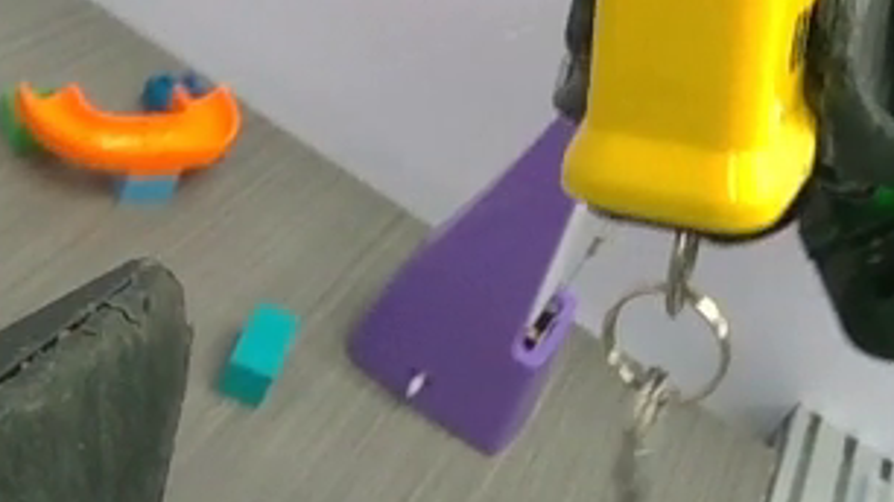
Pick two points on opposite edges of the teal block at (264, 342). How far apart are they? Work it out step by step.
Physical span ≈ 5.4 cm
Opposite edges: (238, 401), (280, 308)
Span in pixels = √((280 - 238)² + (401 - 308)²) = 102 px
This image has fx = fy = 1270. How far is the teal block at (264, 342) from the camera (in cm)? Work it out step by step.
Depth = focal length × physical span / span in pixels = 1270 × 5.4 / 102 = 67.2 cm
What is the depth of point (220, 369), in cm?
68.0
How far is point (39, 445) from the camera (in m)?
0.11
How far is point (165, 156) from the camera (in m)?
0.73
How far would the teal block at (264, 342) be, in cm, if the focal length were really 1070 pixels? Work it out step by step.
Depth = focal length × physical span / span in pixels = 1070 × 5.4 / 102 = 56.6 cm
